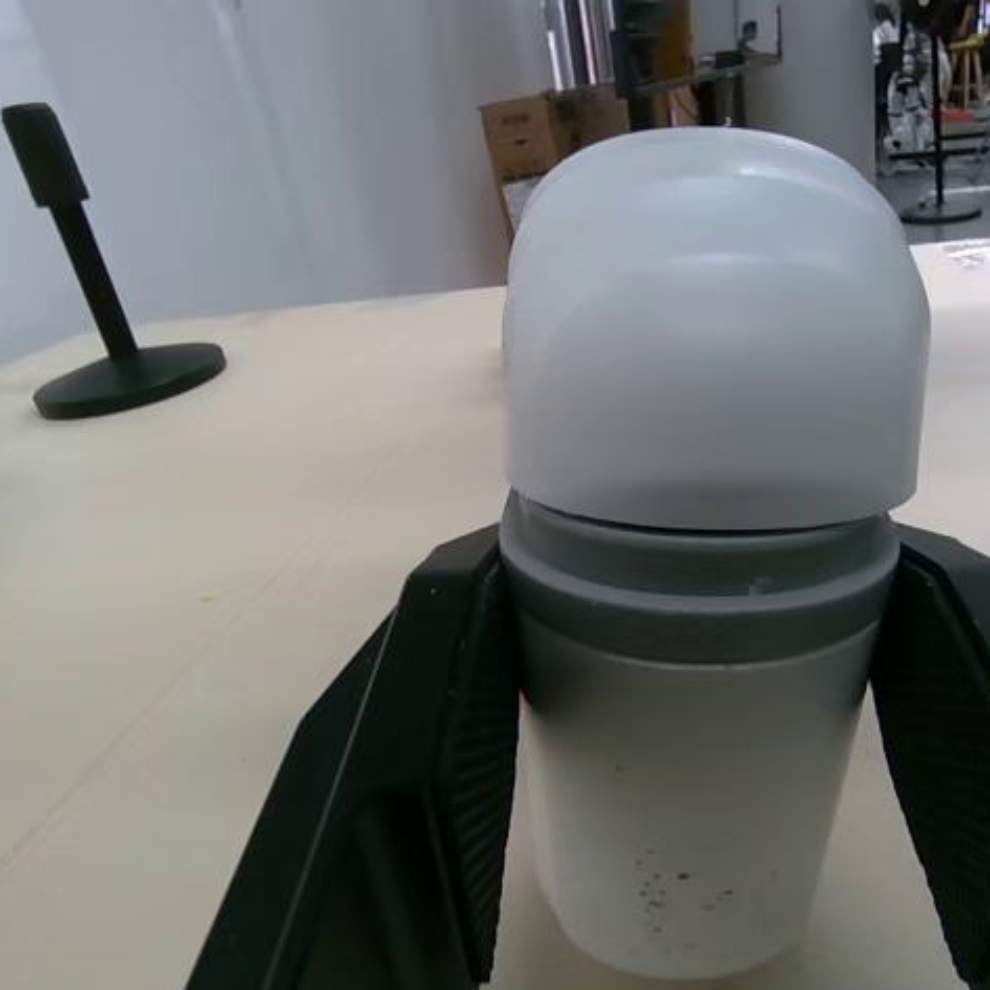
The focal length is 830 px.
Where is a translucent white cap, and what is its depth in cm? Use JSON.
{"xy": [714, 315], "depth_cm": 6.8}
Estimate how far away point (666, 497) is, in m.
0.070
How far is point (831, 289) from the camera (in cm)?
6.9
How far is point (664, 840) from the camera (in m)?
0.091
